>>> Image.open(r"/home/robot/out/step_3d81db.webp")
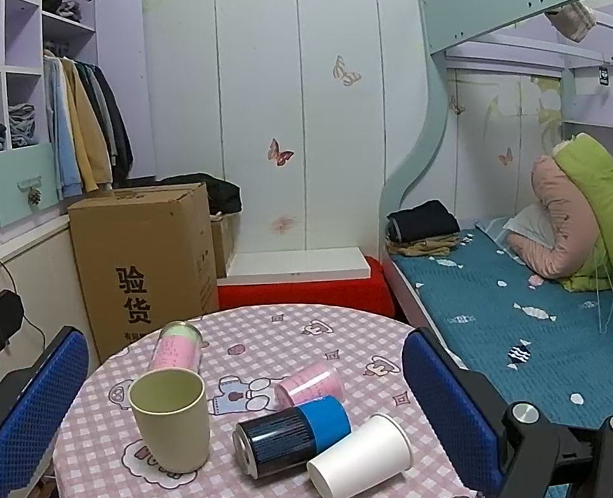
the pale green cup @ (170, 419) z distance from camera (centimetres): 32.6
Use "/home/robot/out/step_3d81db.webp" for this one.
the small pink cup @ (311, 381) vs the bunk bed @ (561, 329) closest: small pink cup
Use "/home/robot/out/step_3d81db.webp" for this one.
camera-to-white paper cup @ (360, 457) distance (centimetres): 33.3
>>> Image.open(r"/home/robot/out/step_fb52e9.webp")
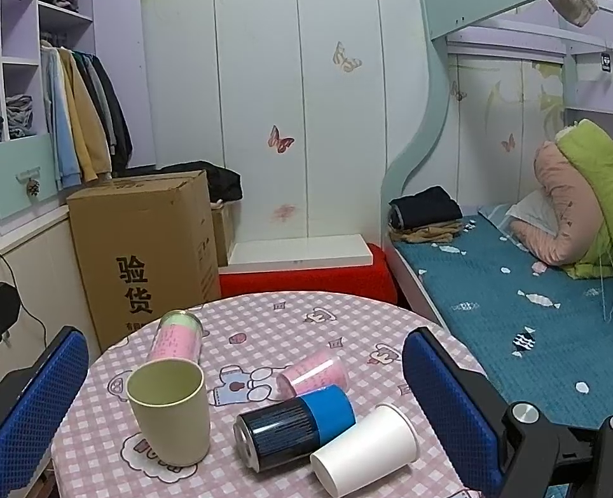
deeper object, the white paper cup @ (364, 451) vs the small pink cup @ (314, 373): small pink cup
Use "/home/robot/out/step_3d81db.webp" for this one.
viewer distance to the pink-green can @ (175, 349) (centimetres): 49.5
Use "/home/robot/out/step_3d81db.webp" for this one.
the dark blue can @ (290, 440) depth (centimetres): 35.8
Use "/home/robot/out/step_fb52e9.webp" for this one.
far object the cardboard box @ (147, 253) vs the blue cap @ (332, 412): cardboard box
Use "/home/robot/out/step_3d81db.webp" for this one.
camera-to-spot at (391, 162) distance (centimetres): 189.8
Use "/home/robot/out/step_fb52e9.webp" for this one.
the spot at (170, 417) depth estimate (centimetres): 32.0
